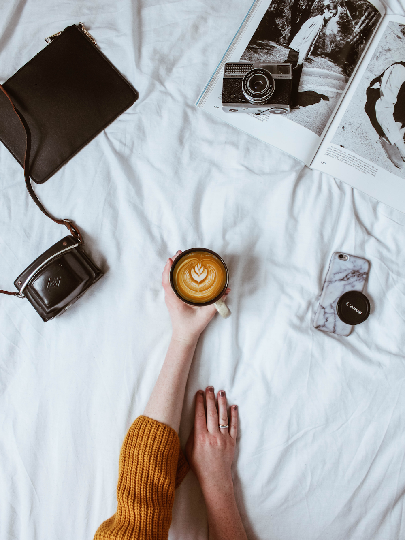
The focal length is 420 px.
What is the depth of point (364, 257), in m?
0.725
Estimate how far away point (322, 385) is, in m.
0.698
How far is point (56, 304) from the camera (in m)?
0.663
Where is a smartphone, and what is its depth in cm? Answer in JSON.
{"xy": [337, 287], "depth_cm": 71.2}
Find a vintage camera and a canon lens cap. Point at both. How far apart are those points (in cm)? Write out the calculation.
Vintage camera: at (57, 278), depth: about 66.4 cm
Canon lens cap: at (353, 308), depth: about 70.1 cm
Offset across the image: about 48.5 cm
Depth offset = 70.1 - 66.4 = 3.7 cm
Straight-line distance = sqrt(offset across the image^2 + depth offset^2) = sqrt(48.5^2 + 3.7^2) = 48.6 cm
